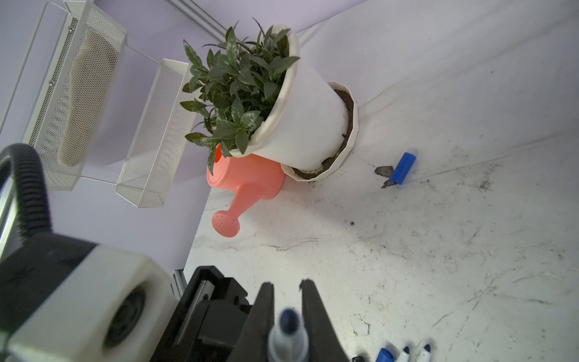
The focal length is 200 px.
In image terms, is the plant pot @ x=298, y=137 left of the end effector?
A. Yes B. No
B. No
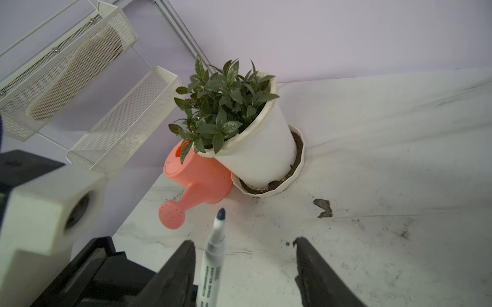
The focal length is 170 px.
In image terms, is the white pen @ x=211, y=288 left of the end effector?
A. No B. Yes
B. Yes
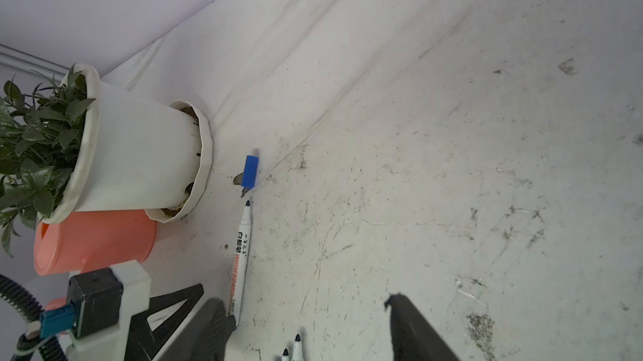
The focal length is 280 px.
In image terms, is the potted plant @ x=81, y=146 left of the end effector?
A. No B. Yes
B. Yes
